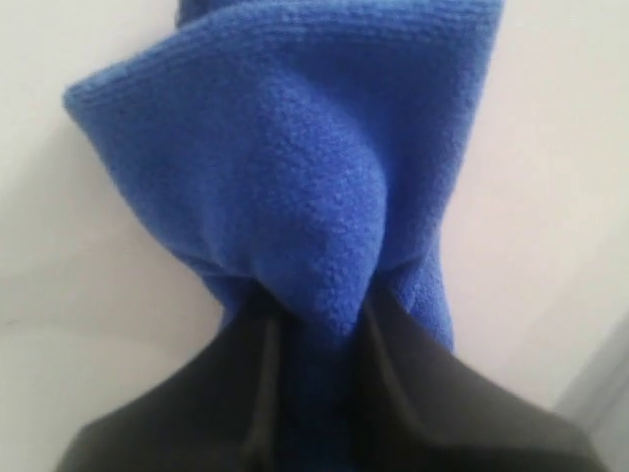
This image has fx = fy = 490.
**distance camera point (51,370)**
120 millimeters

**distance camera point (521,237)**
146 millimeters

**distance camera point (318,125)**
91 millimeters

